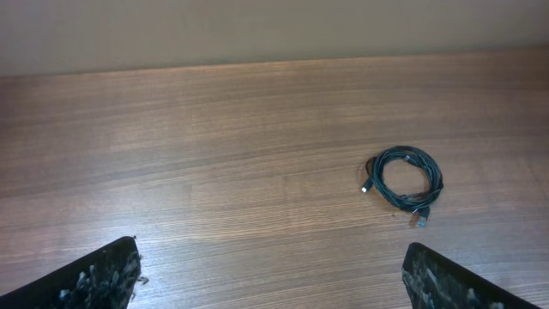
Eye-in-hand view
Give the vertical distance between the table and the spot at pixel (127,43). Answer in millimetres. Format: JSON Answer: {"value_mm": 59}
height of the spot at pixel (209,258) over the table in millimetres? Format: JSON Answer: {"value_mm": 0}
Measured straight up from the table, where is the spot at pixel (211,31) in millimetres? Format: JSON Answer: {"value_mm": 77}
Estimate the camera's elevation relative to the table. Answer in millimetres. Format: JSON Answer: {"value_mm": 464}
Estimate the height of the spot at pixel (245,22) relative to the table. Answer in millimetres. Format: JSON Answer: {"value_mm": 93}
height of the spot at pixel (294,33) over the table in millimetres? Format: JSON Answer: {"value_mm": 61}
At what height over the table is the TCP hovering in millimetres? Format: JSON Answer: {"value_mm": 364}
